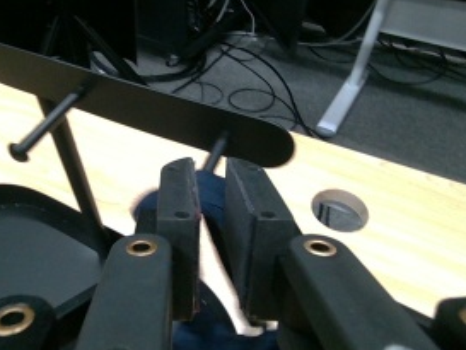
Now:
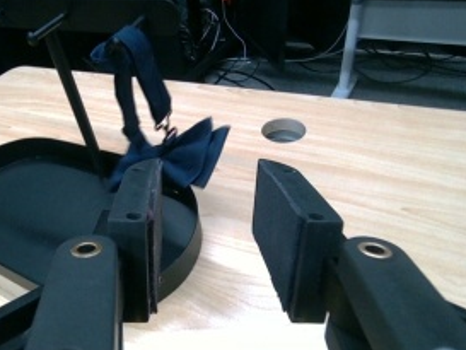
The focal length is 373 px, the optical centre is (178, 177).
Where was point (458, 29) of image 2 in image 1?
out of view
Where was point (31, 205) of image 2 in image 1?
[5, 290]
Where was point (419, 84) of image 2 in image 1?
[431, 89]
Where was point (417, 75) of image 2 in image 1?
[430, 78]
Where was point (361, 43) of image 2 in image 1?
[379, 37]
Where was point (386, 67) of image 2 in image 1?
[399, 64]
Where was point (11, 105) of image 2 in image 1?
out of view
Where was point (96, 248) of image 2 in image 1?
on the gripper
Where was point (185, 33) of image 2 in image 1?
out of view
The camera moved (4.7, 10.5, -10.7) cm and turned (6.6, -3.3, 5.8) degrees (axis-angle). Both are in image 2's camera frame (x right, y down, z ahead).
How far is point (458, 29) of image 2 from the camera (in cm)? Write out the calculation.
In image 1: out of view, so can't triangulate
Estimated depth ≈ 130.8 cm
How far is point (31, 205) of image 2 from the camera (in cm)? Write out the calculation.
In image 1: (5, 290)
Lens distortion: small
With the camera's turn undone = (5, 290) rotated by (-6.6, 3.3, -5.8) degrees = (38, 352)
Shift in y = 352 - 205 = 147 px
Pixels from centre = 352 - 177 = 175 px
Depth = (focal length * move down - pixels from centre * move ahead) / shift = (373 * 10.5 - 175 * (-10.7)) / 147 = (3916.5 - (-1872.5)) / 147 = 5789 / 147 = 39.4 cm
